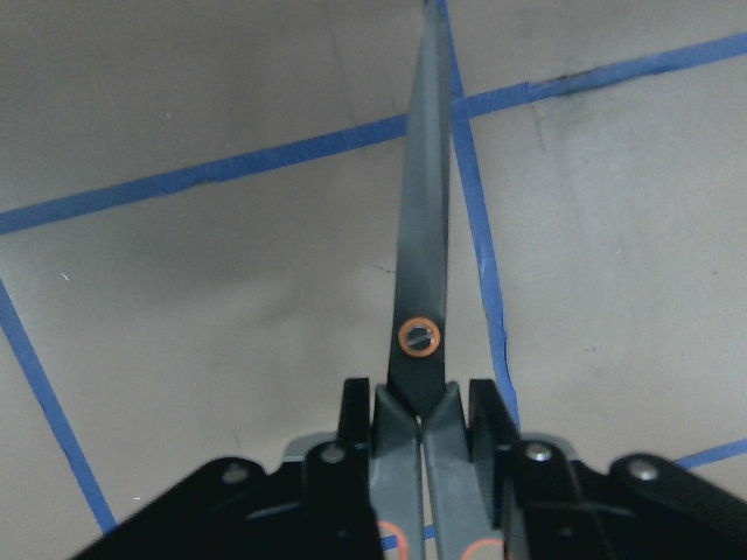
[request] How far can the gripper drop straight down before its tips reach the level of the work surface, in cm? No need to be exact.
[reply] roughly 13 centimetres
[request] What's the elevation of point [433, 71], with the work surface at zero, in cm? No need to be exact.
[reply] roughly 13 centimetres
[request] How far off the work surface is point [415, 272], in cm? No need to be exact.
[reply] roughly 14 centimetres
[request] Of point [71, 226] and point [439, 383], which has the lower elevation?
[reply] point [71, 226]
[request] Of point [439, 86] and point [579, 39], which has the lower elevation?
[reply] point [579, 39]
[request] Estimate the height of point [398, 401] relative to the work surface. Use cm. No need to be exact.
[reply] roughly 14 centimetres
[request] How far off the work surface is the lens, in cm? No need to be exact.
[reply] roughly 27 centimetres
